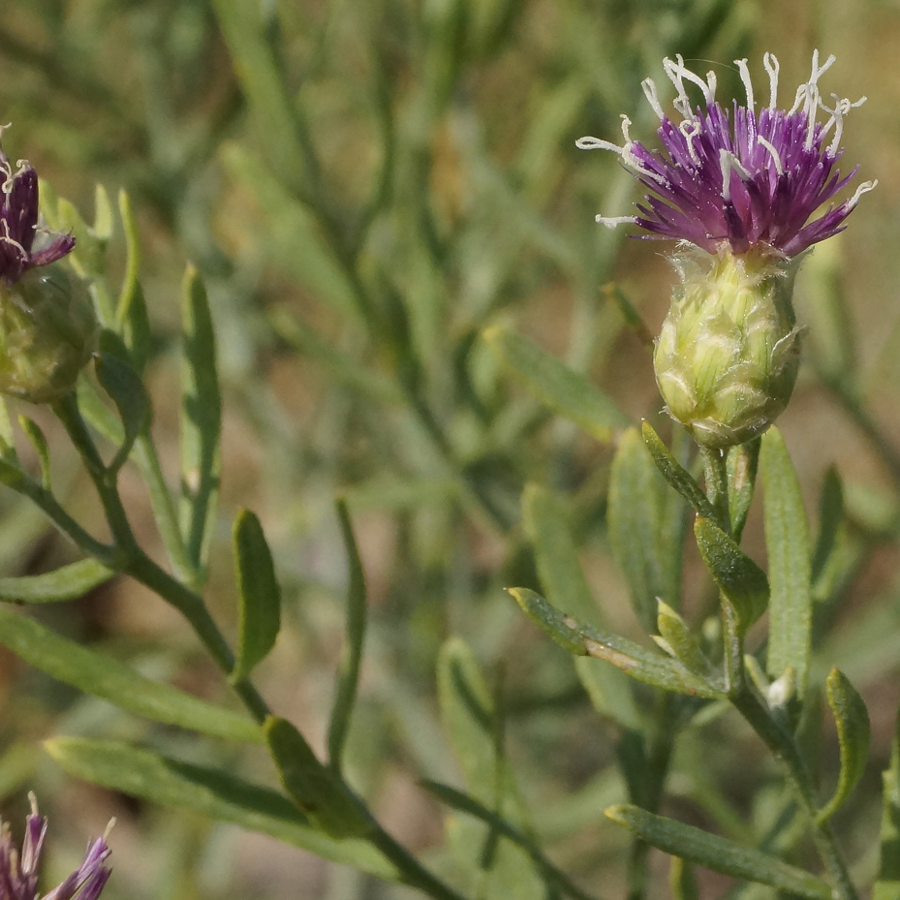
Of the spot at (x=198, y=455) and the spot at (x=688, y=314), the more remote from the camera is the spot at (x=198, y=455).
From the viewpoint of this photo, the thistle-like flower at pixel (x=735, y=239) is 5.9 in away.
The scene depth at the narrow green leaf at pixel (x=206, y=795) is 6.7 in.
